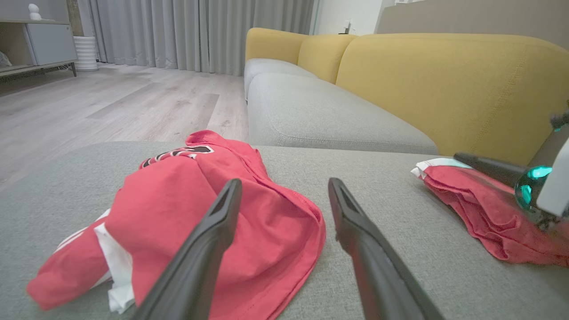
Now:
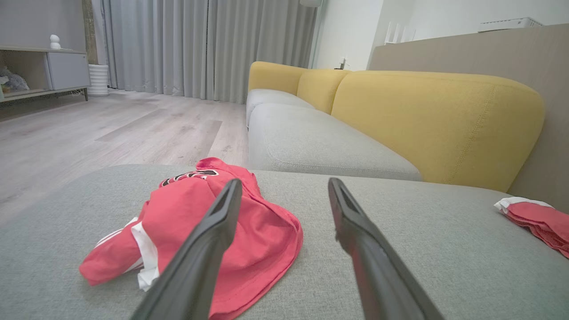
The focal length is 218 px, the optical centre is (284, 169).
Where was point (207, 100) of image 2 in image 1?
[202, 73]
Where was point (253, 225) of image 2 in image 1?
[262, 217]
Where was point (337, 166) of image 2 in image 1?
[348, 140]
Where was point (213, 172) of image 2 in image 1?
[206, 149]
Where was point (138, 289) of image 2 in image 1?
[109, 311]
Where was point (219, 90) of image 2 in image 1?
[214, 61]
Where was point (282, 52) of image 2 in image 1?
[280, 17]
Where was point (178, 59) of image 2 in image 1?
[169, 28]
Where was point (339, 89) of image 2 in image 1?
[345, 55]
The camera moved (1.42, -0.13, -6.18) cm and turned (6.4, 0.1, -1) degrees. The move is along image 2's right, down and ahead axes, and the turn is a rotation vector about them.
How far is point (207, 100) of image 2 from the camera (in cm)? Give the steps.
In image 1: (202, 73)
Lens distortion: small
Corrected for the turn = (202, 73) rotated by (-6.4, -0.1, 1) degrees = (206, 99)
Shift in x = 206 − 207 = -1 px, too small to triangulate
Depth ≈ 335.5 cm
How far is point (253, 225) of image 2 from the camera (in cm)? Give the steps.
In image 1: (262, 217)
Lens distortion: small
Corrected for the turn = (262, 217) rotated by (-6.4, -0.1, 1) degrees = (260, 243)
Shift in y = 243 − 225 = 18 px
Pixels from centre = 243 − 169 = 74 px
Depth = (focal length × move down − pixels from centre × move ahead) / shift = (218 × (-0.13) − 74 × (-6.18)) / 18 = (-28.34 − (-457.32)) / 18 = 428.98 / 18 = 23.8 cm
